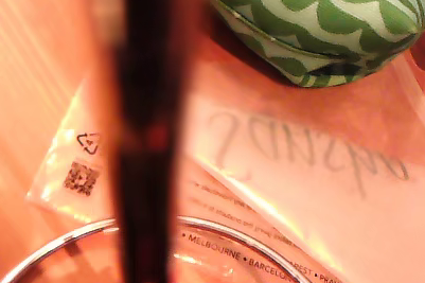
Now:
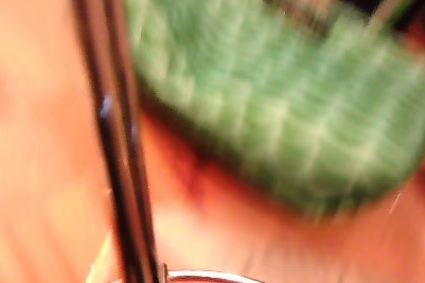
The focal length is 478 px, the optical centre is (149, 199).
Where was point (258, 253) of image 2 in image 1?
[240, 128]
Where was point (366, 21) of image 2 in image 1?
out of view
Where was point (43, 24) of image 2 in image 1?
out of view
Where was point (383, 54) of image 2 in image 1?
out of view
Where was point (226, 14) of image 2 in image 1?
out of view
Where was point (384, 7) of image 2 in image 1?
out of view
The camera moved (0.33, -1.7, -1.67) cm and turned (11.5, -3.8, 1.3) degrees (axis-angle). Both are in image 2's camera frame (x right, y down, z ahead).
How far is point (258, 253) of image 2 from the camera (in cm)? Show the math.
Match in image 1: (240, 128)
Lens distortion: small
With the camera's turn undone = (240, 128) rotated by (-11.5, 3.8, -1.3) degrees = (272, 222)
Parallax in y = 222 - 253 = -31 px
Pixels from centre = 222 - 199 = 23 px
Depth = (focal length * move down - pixels from centre * move ahead) / parallax = (478 * (-1.7) - 23 * (-1.67)) / (-31) = (-812.6 - (-38.41)) / (-31) = -774.19 / (-31) = 25.0 cm
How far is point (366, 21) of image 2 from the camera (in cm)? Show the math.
Match in image 1: out of view, so can't triangulate
Depth ~ 32.4 cm
